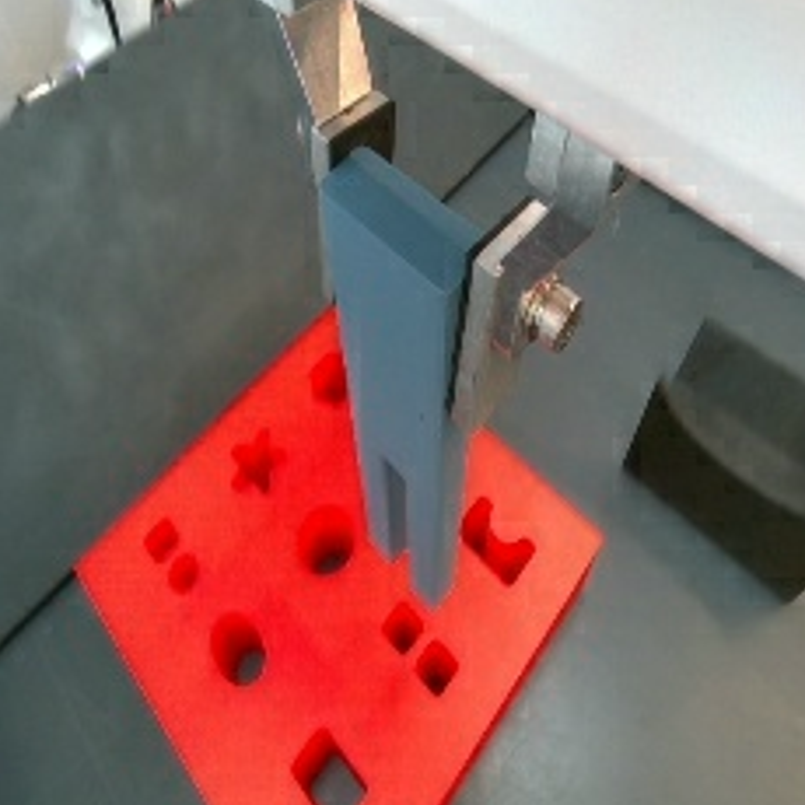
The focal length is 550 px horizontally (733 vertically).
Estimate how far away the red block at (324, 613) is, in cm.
30.5
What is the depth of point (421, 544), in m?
0.196
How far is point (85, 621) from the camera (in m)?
0.377
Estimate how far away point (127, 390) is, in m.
0.401
